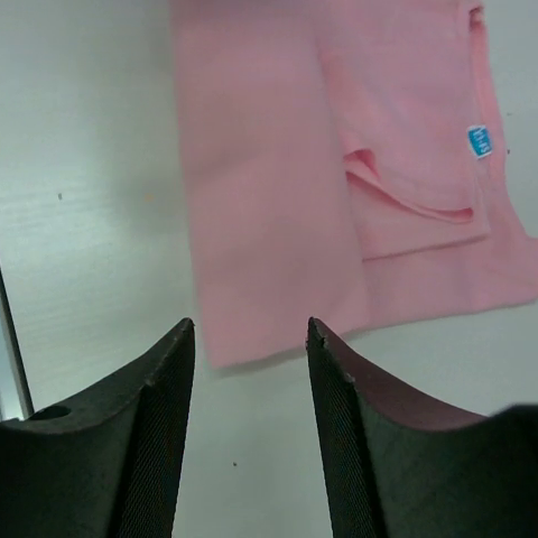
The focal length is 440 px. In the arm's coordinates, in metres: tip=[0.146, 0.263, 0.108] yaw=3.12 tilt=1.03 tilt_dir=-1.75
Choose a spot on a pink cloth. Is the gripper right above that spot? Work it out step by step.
Pink cloth: at (360, 161)
Spot straight below the gripper: (209, 333)
Offset right in the image ≈ 0.099 m
Offset up in the image ≈ 0.109 m
Image right, in the arm's axes = (cos(yaw), sin(yaw)) = (cos(3.12), sin(3.12)) = (-1.000, 0.022)
Image up, in the arm's axes = (-sin(yaw), cos(yaw)) = (-0.022, -1.000)
Move = offset right * image right + offset up * image up = 0.099 * (-1.000, 0.022) + 0.109 * (-0.022, -1.000) = (-0.101, -0.107) m
New position = tip + move = (0.146, 0.263) + (-0.101, -0.107) = (0.045, 0.156) m
Distance to move = sqrt((-0.101)^2 + (-0.107)^2) = 0.147 m
Lined up (within 0.02 m)? 0.147 >= 0.02, so no
